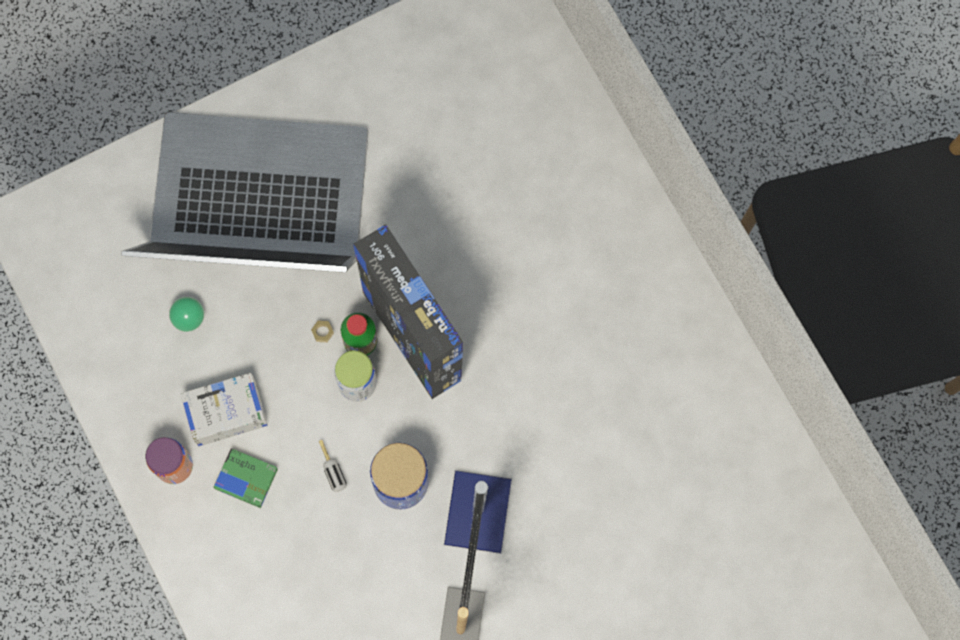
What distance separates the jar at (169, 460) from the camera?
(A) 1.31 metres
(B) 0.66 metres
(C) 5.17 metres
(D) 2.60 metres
D
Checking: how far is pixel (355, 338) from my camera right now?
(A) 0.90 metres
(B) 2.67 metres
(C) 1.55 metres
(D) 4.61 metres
B
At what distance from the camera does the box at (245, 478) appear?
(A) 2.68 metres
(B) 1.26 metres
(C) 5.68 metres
A
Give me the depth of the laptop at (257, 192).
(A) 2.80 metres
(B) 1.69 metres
A
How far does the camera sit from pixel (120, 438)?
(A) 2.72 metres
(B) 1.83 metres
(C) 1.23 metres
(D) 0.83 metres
A
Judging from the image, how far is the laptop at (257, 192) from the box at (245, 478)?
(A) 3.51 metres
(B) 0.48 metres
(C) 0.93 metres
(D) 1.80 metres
B
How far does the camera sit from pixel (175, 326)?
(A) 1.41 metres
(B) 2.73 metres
B
